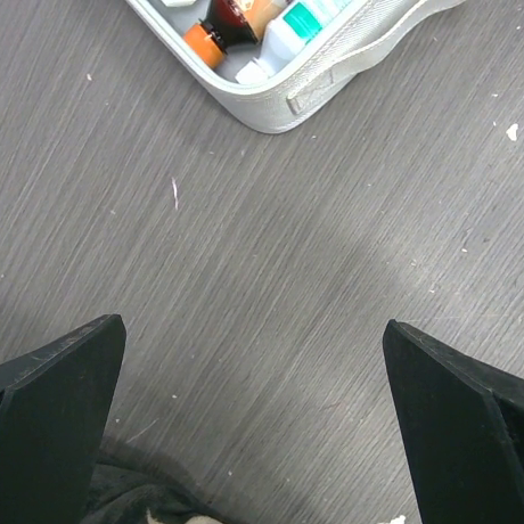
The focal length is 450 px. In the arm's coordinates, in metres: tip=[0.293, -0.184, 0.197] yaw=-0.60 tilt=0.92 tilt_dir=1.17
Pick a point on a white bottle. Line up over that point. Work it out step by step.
White bottle: at (275, 46)
Spot straight below the gripper: (316, 302)
Offset right in the image: about -0.021 m
Offset up in the image: about 0.162 m
Image right, in the arm's axes = (cos(yaw), sin(yaw)) = (cos(-0.60), sin(-0.60)) = (0.825, -0.565)
Image up, in the arm's axes = (-sin(yaw), cos(yaw)) = (0.565, 0.825)
Move = offset right * image right + offset up * image up = -0.021 * (0.825, -0.565) + 0.162 * (0.565, 0.825) = (0.074, 0.146) m
Target = tip + move = (0.293, -0.184) + (0.074, 0.146) = (0.367, -0.038) m
Distance to move = sqrt(0.074^2 + 0.146^2) = 0.164 m
Lined up before the move (within 0.02 m)? 0.164 >= 0.02, so no
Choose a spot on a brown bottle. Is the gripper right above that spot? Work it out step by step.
Brown bottle: at (231, 23)
Spot straight below the gripper: (316, 302)
Offset right in the image: about -0.051 m
Offset up in the image: about 0.182 m
Image right, in the arm's axes = (cos(yaw), sin(yaw)) = (cos(-0.60), sin(-0.60)) = (0.825, -0.565)
Image up, in the arm's axes = (-sin(yaw), cos(yaw)) = (0.565, 0.825)
Move = offset right * image right + offset up * image up = -0.051 * (0.825, -0.565) + 0.182 * (0.565, 0.825) = (0.061, 0.179) m
Target = tip + move = (0.293, -0.184) + (0.061, 0.179) = (0.354, -0.005) m
Distance to move = sqrt(0.061^2 + 0.179^2) = 0.189 m
Lined up (within 0.02 m)? 0.189 >= 0.02, so no
